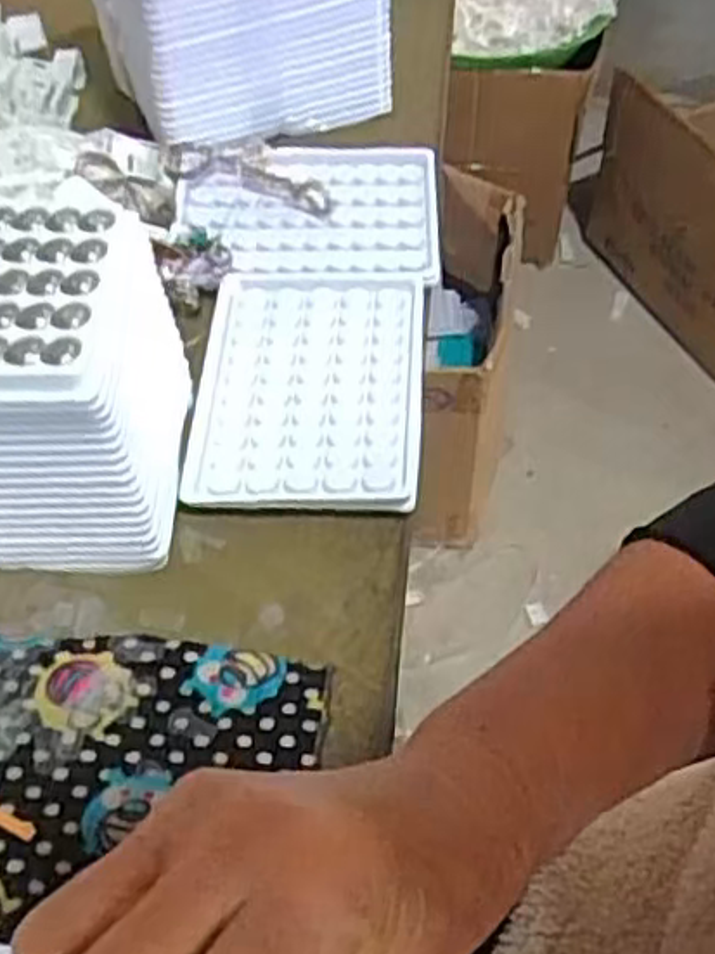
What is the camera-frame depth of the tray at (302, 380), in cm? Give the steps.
Opposite edges: (194, 402), (422, 401)
Physical size across the line of sight ≈ 10.0 cm
Size in pixels = √((422 − 194)² + (402 − 401)²) = 228 px
Focal length ≈ 1040 px
Depth = focal length × physical size ÷ size in pixels = 1040 × 10.0 ÷ 228 = 45.6 cm
